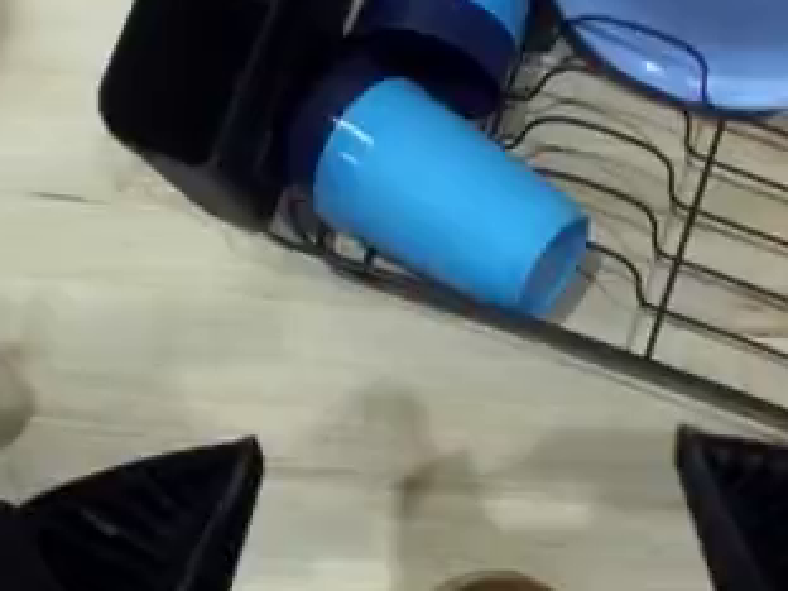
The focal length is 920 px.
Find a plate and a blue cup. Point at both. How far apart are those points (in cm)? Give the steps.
Plate: pixel (756, 18), depth ≈ 43.0 cm
Blue cup: pixel (412, 183), depth ≈ 37.6 cm
Offset across the image ≈ 18.0 cm
Depth offset = 43.0 - 37.6 = 5.4 cm
Straight-line distance = sqrt(offset across the image^2 + depth offset^2) = sqrt(18.0^2 + 5.4^2) = 18.8 cm
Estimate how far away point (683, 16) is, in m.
0.438
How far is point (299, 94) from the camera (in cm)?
39.5
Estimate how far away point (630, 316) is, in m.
0.468
